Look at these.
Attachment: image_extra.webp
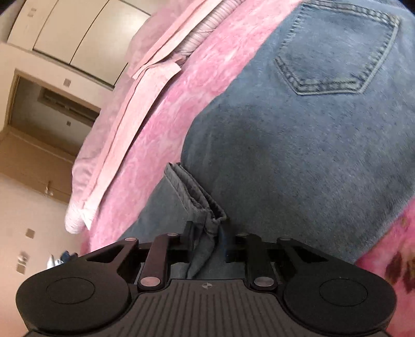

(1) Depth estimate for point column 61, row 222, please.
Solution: 1.580 m
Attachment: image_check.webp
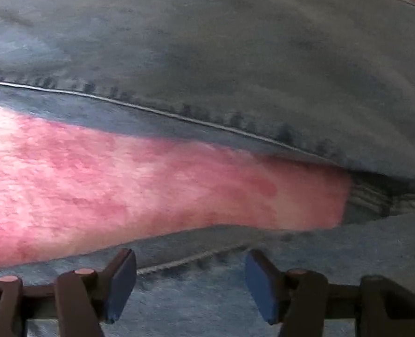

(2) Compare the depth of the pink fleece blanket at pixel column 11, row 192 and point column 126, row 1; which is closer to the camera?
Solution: the pink fleece blanket at pixel column 11, row 192
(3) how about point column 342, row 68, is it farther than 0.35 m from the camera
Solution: no
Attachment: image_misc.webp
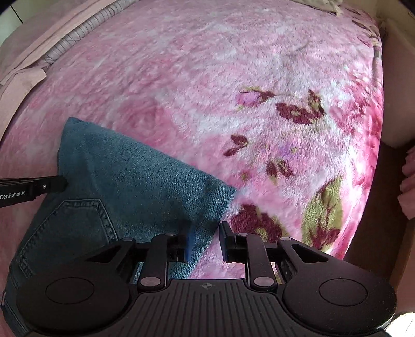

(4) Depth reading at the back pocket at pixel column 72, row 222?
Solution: 0.172 m
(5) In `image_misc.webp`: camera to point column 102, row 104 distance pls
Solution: 0.287 m
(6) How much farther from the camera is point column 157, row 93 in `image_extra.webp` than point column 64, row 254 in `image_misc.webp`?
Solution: 0.433 m
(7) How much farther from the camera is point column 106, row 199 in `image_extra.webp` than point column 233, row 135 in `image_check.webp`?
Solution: 0.554 m
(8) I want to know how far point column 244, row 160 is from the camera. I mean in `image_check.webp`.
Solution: 0.220 m
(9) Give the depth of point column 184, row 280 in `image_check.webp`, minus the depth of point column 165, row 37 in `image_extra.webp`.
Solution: -0.346 m
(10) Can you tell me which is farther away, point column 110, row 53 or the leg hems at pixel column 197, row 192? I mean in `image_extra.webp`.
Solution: point column 110, row 53
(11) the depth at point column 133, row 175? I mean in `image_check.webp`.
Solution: 0.211 m
